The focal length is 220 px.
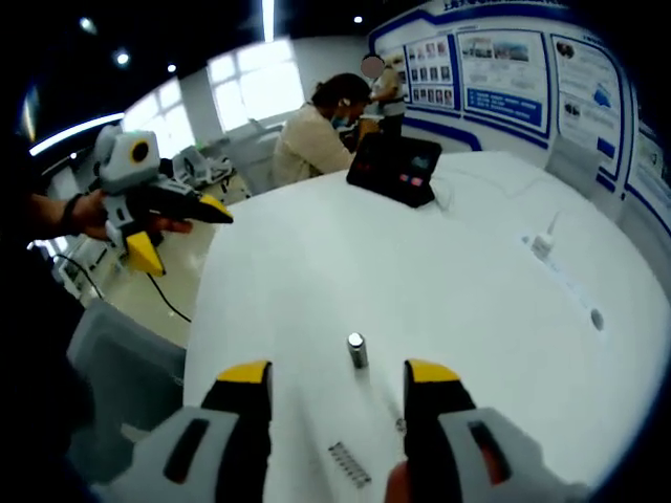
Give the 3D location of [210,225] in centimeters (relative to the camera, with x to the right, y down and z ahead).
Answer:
(-155.4, -41.3, 231.5)

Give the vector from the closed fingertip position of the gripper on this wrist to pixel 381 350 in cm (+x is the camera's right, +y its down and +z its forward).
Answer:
(4.1, 3.6, 9.4)

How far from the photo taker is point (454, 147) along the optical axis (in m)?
2.320

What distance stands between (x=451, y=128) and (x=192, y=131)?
4.456 m

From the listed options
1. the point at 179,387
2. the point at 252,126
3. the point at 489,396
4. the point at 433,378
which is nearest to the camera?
the point at 433,378

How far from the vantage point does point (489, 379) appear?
0.164 metres

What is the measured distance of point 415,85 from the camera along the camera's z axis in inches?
92.61

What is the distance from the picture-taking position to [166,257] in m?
2.033

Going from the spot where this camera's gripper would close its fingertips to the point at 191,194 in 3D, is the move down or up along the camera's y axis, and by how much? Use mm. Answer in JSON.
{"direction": "up", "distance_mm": 136}

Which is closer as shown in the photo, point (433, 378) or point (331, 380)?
point (433, 378)

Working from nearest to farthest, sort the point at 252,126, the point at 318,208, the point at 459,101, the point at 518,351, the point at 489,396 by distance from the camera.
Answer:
1. the point at 489,396
2. the point at 518,351
3. the point at 318,208
4. the point at 459,101
5. the point at 252,126

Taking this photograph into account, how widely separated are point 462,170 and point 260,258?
601mm

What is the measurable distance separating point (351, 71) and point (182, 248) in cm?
425.3

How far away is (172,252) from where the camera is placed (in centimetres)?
208.3

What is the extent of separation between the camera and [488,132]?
166.8 centimetres

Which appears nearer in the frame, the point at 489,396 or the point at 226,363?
the point at 489,396

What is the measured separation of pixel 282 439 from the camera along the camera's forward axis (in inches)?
6.17

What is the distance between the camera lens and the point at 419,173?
0.402m

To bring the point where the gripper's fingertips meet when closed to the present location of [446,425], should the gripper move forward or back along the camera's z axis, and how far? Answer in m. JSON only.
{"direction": "back", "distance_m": 0.078}

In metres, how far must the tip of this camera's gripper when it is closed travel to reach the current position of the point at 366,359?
0.087

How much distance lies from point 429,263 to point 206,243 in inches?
91.60

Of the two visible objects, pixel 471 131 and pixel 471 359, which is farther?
pixel 471 131

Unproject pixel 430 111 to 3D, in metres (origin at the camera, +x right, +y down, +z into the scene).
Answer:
(1.297, -2.107, 2.406)

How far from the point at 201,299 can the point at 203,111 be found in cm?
451.2

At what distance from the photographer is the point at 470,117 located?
1803 millimetres

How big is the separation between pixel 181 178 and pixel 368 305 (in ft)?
12.347

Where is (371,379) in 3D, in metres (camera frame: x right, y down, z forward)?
(0.033, 0.121, 0.197)
